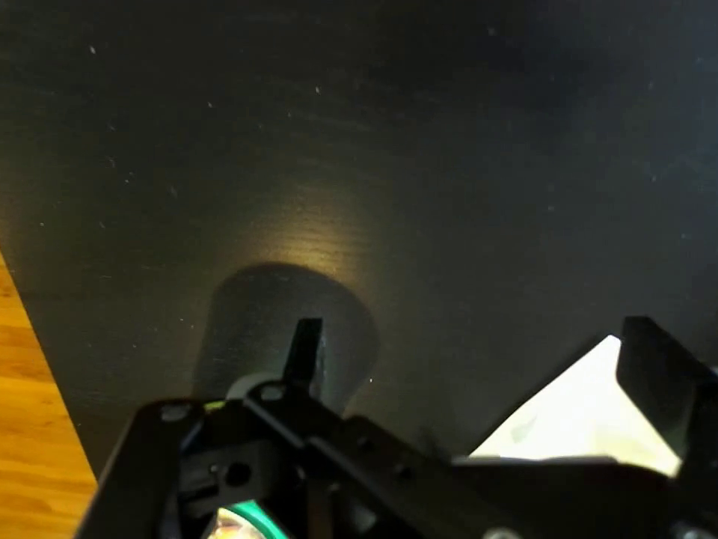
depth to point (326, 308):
279 millimetres
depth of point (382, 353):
290 millimetres
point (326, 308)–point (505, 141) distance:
120 millimetres
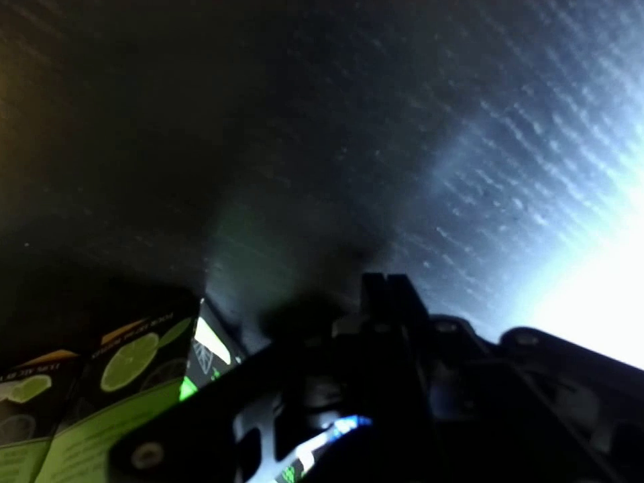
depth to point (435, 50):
132 millimetres
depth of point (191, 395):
98 millimetres
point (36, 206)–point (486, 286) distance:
157 millimetres
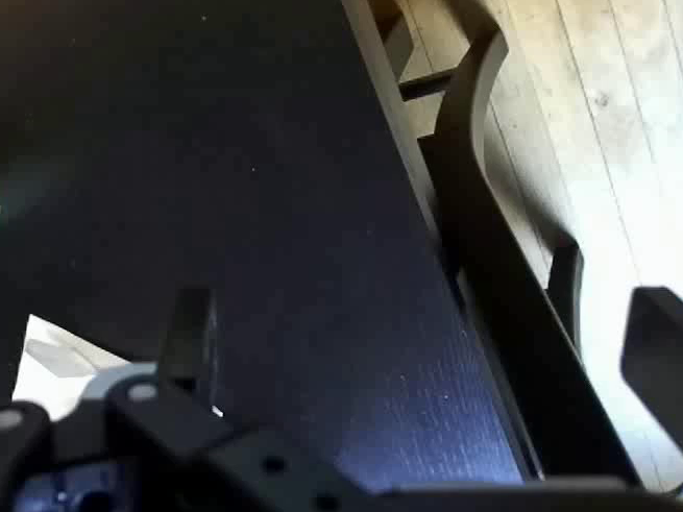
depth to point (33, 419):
107 millimetres
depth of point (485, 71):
977 millimetres
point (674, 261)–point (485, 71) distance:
479 millimetres
